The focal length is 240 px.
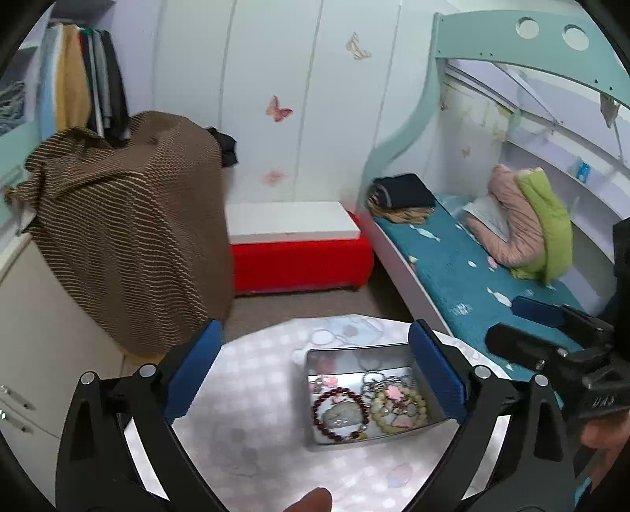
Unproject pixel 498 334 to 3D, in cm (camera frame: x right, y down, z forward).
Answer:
(9.4, 4.2, 9.3)

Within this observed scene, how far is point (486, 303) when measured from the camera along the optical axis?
76.6cm

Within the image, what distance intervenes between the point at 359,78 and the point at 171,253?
3.653ft

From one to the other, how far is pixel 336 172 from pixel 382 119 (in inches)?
15.32

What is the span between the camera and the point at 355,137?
3.730 feet

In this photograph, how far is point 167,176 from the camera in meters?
0.438

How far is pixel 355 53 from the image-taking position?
33.48 inches

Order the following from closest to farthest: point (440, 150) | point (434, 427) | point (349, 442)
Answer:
point (349, 442) → point (434, 427) → point (440, 150)

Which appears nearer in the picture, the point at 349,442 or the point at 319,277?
the point at 349,442

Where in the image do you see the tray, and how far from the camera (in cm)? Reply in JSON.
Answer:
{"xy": [354, 351], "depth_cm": 22.2}

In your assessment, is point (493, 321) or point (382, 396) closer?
point (382, 396)

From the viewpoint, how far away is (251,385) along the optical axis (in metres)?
0.237

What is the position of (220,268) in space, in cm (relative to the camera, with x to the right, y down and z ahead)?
(-34.1, 5.4, 82.1)

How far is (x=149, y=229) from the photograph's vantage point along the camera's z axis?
405 millimetres

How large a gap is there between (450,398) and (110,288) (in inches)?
29.21

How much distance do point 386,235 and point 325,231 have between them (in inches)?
11.23

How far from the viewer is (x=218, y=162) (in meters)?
0.732

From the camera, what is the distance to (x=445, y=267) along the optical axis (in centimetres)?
91.5
